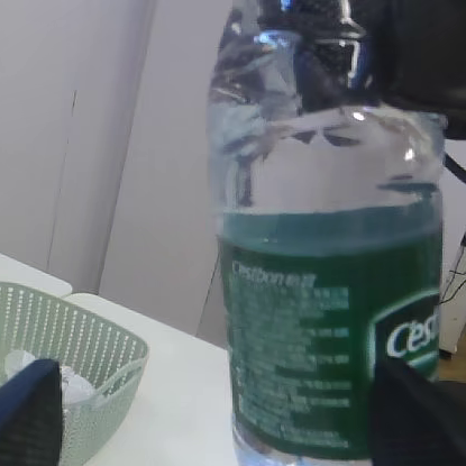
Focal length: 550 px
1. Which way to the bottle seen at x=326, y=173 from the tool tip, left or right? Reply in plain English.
For alignment with the bottle seen at x=326, y=173, the direction of travel is right.
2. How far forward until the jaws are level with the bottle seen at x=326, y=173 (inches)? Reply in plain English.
Depth-wise, along the approach, the bottle seen at x=326, y=173 lies in front of the fingers by 0.8 in.
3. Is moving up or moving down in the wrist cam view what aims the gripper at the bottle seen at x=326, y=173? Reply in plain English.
In the camera picture, the jaws need to travel toward the bottle seen at x=326, y=173 by going up.
